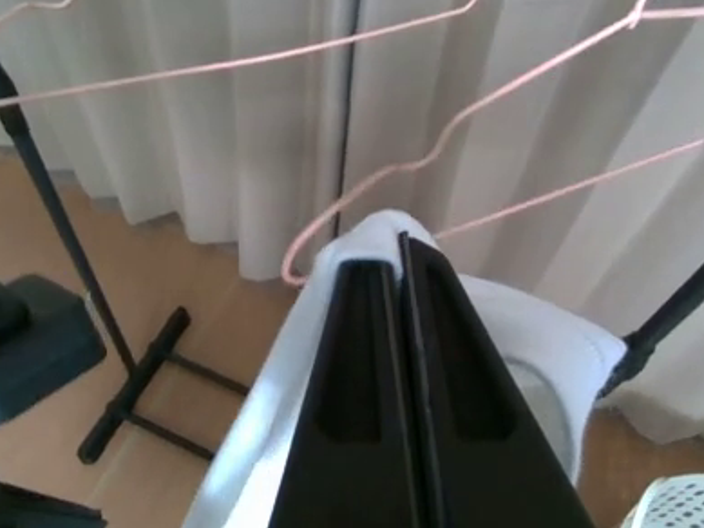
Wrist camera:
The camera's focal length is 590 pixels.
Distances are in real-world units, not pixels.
direct distance point (268, 114)–point (464, 134) ... 35.6 cm
point (152, 165) vs point (464, 134) nearer ... point (464, 134)
point (301, 178) depth value ... 119.3 cm
point (301, 178) → point (194, 38) length ... 32.5 cm
point (194, 38) depth estimate ... 100.6 cm
